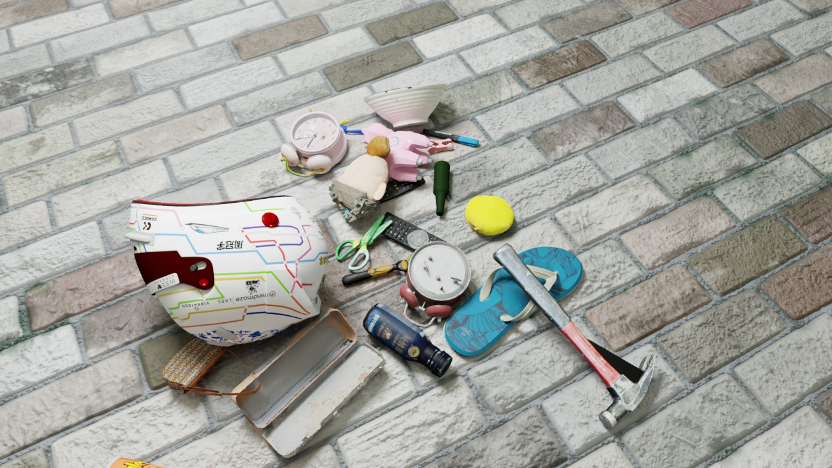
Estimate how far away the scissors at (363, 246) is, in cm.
110.4
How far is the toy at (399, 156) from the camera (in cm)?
120.7
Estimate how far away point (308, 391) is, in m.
0.89
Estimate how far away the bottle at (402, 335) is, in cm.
98.6
